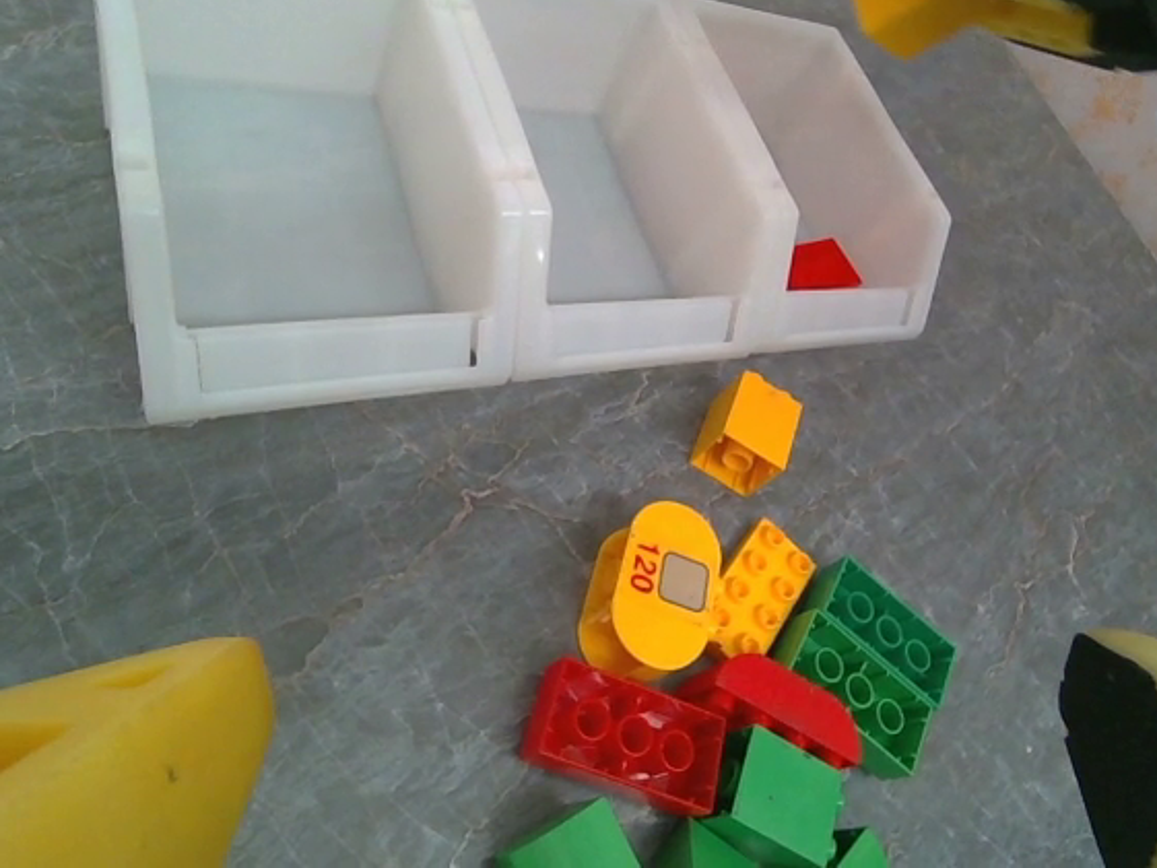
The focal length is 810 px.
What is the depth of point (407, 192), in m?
0.354
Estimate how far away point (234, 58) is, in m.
0.339
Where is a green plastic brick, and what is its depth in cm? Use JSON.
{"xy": [891, 714], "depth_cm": 32.2}
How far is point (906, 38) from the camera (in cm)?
28.1
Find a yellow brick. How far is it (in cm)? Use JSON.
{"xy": [768, 574], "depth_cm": 34.0}
